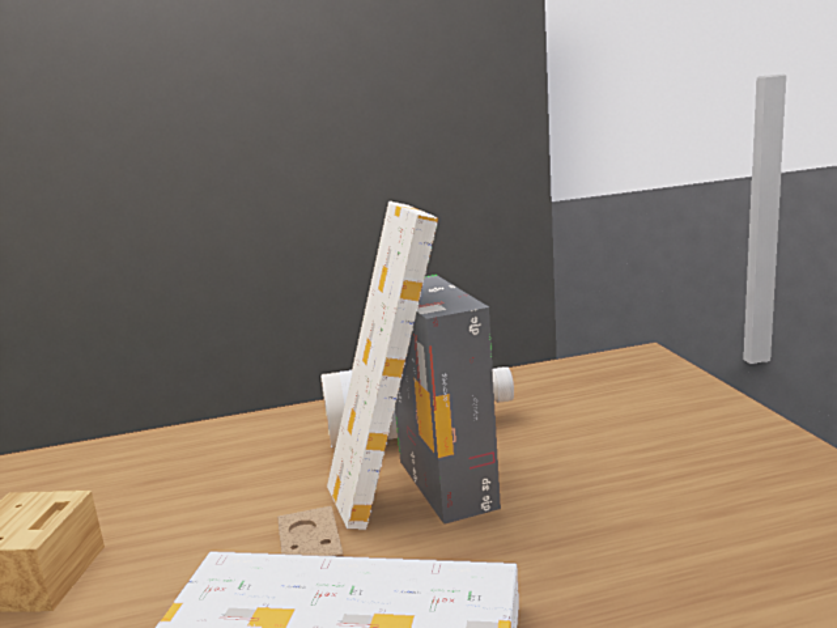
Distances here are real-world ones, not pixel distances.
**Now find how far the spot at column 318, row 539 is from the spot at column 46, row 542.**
6.7 inches

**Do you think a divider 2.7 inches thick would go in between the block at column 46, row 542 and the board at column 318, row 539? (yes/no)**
Yes

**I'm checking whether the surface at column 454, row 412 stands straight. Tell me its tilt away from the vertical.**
0°

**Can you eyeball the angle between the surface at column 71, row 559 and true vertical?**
0°

